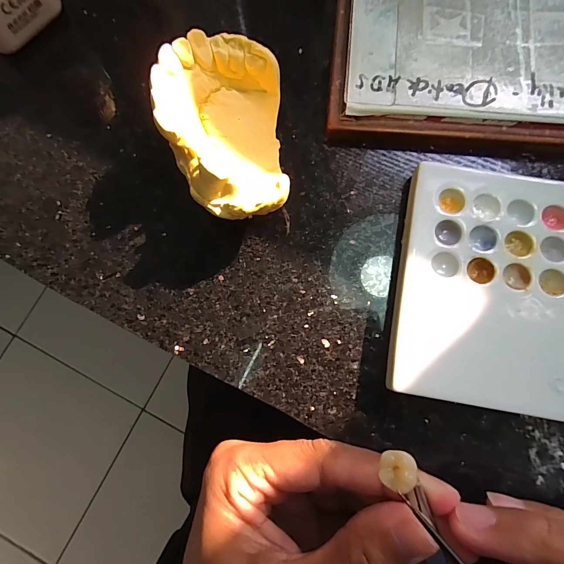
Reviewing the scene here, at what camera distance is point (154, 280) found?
147mm

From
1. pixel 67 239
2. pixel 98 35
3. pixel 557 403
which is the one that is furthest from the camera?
pixel 98 35

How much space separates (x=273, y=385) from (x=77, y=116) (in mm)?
154

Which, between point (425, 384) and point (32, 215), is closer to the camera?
point (425, 384)

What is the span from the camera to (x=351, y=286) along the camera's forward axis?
146 millimetres

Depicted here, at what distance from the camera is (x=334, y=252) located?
148 mm

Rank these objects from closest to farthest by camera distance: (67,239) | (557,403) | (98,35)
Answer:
(557,403)
(67,239)
(98,35)

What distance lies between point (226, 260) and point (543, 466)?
148mm

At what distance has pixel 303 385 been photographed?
0.138 meters

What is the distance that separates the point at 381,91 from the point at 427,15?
44mm

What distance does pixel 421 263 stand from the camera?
13.5 cm

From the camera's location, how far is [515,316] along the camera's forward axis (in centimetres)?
13.0

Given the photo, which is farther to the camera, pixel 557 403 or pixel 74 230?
pixel 74 230

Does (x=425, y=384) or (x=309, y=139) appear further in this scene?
(x=309, y=139)

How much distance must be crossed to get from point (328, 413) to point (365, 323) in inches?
1.53

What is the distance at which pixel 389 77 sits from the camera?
14.7 cm

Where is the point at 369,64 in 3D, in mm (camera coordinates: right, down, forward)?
(38, -94, 149)

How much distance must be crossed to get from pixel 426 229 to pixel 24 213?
175mm

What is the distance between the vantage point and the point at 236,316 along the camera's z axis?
0.144 meters

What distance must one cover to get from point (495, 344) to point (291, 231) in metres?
0.091

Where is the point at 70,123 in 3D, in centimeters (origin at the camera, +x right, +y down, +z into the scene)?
(-10.0, -7.5, 16.2)

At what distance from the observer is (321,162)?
156mm

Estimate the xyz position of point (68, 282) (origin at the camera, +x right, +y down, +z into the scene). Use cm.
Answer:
(-9.1, 0.0, 14.7)
